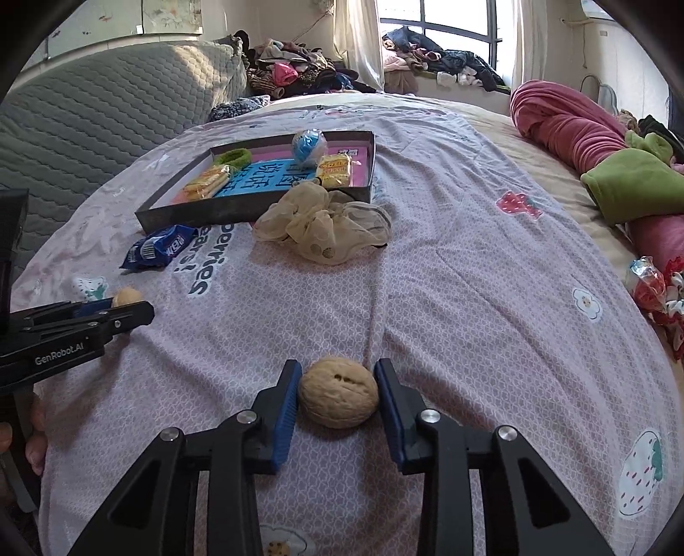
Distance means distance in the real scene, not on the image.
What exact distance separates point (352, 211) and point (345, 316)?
7.9cm

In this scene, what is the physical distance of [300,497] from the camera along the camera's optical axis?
8.8cm

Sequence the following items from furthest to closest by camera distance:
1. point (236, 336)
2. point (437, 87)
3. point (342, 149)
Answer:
point (437, 87) > point (342, 149) > point (236, 336)

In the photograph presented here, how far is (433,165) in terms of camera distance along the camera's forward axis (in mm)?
322

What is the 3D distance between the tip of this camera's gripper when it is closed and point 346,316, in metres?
0.03

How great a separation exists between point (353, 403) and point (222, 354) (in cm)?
8.3

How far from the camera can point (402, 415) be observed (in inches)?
2.97

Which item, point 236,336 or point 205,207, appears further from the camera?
point 205,207

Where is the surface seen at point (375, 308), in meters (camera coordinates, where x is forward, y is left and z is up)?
(0.152, -0.021, -0.006)

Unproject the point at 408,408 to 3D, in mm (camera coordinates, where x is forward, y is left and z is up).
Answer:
(80, -23, -36)

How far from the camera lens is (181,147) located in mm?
538

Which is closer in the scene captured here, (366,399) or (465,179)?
(366,399)

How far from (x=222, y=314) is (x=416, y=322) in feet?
0.40

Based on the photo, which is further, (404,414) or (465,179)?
(465,179)

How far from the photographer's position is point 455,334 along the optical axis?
0.14 metres

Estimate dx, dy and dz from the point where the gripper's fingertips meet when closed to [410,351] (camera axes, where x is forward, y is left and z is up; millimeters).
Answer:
(2, -36, 9)

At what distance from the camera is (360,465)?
97 mm

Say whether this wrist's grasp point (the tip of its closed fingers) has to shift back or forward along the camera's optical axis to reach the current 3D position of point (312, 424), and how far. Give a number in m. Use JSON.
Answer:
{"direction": "back", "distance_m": 0.019}

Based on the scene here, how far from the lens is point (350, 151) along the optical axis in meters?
0.36

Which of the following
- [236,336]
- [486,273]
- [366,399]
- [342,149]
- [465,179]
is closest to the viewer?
[366,399]

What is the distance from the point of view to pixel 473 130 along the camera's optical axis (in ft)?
1.55

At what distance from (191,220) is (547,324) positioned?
345 millimetres

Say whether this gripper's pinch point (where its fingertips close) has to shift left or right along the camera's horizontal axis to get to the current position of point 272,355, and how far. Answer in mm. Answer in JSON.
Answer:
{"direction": "left", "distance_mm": 37}

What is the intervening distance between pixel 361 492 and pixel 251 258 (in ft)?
0.58

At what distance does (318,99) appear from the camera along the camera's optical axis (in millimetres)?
1034

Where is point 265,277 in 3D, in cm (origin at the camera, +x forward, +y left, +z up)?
(17.7, 5.1, 1.5)

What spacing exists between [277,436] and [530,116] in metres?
0.92
